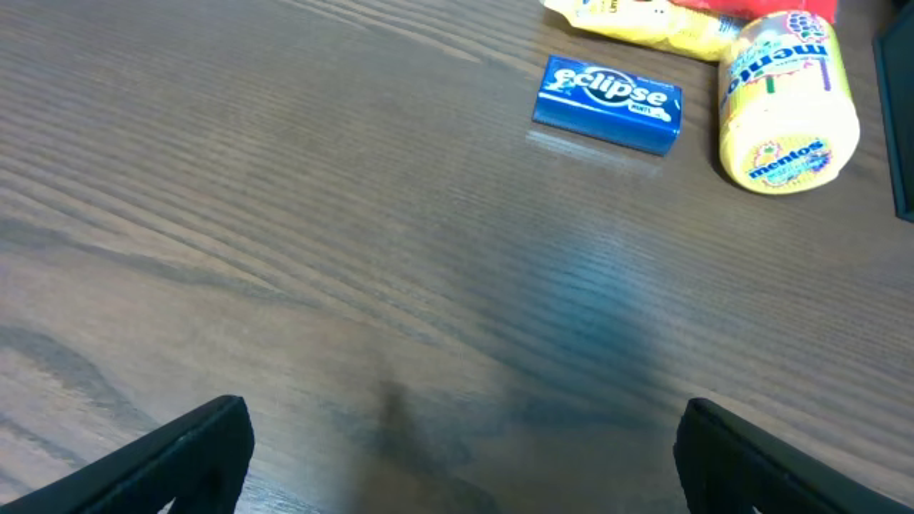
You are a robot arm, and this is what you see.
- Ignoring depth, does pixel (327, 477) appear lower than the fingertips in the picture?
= yes
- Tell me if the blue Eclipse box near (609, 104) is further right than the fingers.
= yes
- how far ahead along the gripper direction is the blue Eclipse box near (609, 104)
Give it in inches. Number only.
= 7
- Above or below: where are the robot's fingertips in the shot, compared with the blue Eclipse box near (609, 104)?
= below
